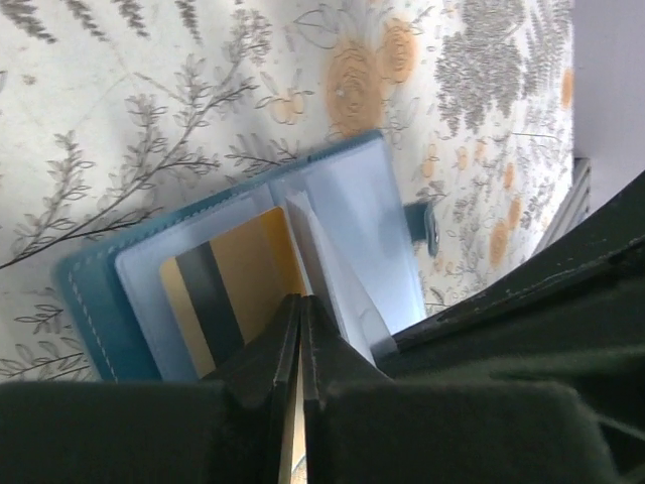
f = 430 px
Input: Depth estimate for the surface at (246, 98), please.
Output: 15.1 centimeters
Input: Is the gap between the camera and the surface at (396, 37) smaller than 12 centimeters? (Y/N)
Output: N
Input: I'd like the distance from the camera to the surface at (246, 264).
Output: 13.9 centimeters
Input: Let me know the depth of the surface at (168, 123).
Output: 13.0 centimeters
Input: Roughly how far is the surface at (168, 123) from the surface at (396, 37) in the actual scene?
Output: 13.5 centimeters
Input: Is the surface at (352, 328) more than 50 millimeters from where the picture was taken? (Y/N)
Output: Y
